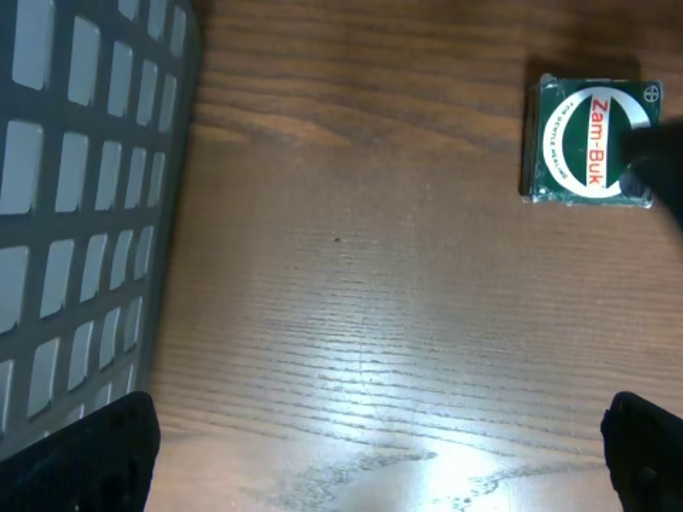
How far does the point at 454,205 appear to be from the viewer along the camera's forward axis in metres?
0.261

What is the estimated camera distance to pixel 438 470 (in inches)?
10.94

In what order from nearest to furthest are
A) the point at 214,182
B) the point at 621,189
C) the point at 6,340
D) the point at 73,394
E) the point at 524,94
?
1. the point at 6,340
2. the point at 73,394
3. the point at 621,189
4. the point at 524,94
5. the point at 214,182

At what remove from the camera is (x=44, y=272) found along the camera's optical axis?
161 millimetres

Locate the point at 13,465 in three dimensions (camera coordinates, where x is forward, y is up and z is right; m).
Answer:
(0.070, -0.031, -0.048)

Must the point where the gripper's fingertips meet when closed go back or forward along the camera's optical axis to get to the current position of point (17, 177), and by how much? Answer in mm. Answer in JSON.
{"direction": "forward", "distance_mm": 45}

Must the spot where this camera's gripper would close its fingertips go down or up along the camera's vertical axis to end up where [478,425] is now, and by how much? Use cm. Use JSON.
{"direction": "down", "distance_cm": 6.8}

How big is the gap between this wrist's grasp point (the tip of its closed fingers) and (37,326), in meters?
0.128

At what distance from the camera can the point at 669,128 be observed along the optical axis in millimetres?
150

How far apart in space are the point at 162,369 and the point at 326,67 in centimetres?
20.7

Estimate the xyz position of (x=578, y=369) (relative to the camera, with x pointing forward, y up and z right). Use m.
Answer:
(0.260, -0.066, 0.139)

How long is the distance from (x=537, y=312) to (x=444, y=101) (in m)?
0.132

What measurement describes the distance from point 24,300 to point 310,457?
0.192 m

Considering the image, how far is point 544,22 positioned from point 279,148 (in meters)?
0.163

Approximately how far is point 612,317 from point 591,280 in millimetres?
25

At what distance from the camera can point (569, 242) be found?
0.254 m

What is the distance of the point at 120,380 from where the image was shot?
241 millimetres

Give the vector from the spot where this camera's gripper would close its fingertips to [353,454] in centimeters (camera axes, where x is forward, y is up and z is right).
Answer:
(18.9, -8.8, 0.2)

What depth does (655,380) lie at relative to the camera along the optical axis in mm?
255

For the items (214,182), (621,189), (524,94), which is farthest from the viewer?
(214,182)

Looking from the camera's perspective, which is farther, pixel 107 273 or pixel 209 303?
pixel 209 303

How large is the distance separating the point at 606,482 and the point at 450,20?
0.286m

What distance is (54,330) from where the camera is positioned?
0.173 m

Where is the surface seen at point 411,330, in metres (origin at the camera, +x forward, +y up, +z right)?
(0.272, -0.044, 0.042)

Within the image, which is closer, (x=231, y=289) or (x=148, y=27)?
(x=148, y=27)

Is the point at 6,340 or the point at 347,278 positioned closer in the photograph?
the point at 6,340

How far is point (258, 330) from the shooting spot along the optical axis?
284mm
